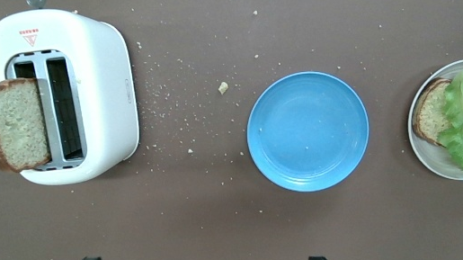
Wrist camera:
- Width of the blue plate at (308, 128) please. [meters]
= 0.194
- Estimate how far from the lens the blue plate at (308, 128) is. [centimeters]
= 58.0
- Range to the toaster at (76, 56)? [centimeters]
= 42.0
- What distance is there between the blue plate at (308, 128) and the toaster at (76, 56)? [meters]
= 0.365
